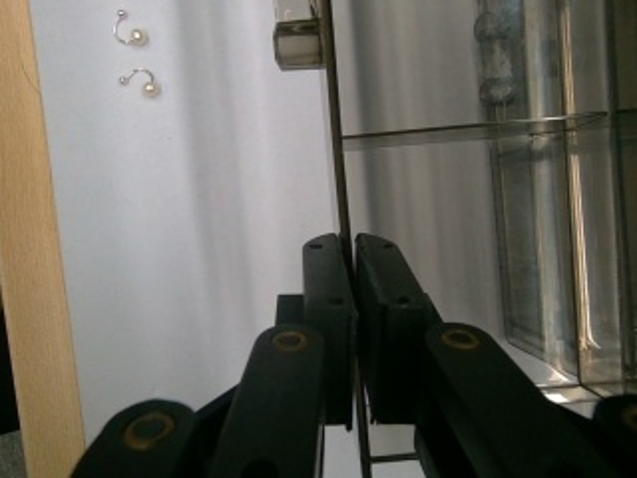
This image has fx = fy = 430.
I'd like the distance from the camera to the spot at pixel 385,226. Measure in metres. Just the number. 0.189
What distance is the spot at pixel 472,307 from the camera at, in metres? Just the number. 0.194
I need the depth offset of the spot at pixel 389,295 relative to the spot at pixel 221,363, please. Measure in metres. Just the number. -0.109
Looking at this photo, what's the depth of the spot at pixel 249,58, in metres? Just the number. 0.180
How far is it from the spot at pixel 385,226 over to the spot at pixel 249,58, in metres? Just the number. 0.091
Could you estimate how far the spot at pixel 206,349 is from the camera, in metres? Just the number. 0.186
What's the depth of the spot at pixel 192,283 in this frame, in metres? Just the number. 0.183
